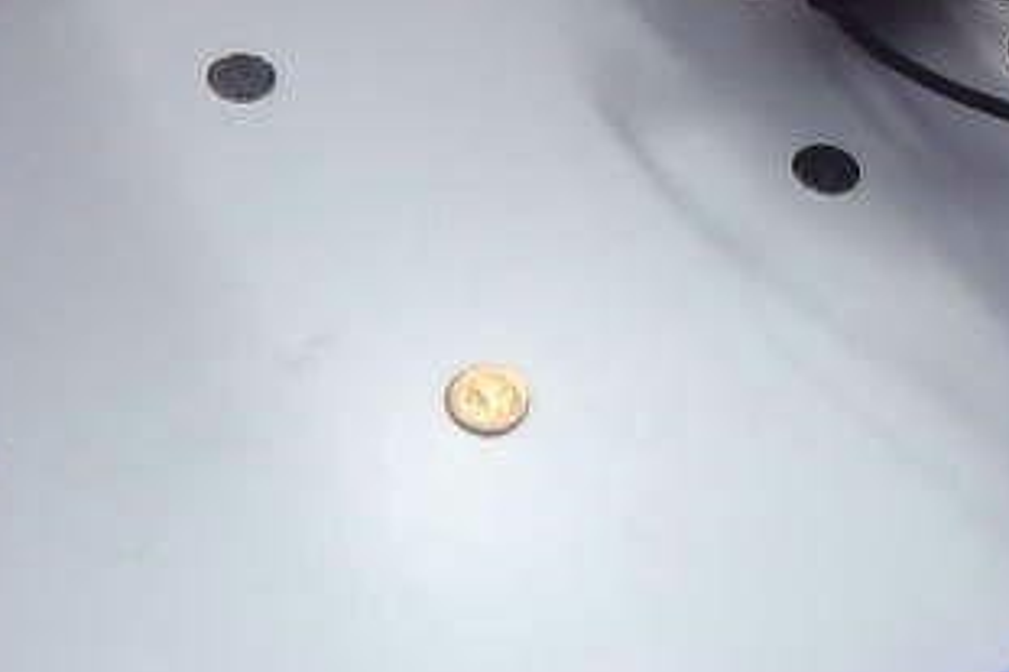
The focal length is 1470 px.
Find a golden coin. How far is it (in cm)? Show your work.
Pixel: (485, 397)
Edges: (446, 400), (530, 400)
Span in pixels = 530 - 446 = 84 px
Actual span ≈ 2.0 cm
Depth = focal length · actual span / span in pixels = 1470 · 2.0 / 84 = 35.0 cm
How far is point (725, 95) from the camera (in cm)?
42.1
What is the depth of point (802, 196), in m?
0.40
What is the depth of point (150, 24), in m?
0.42
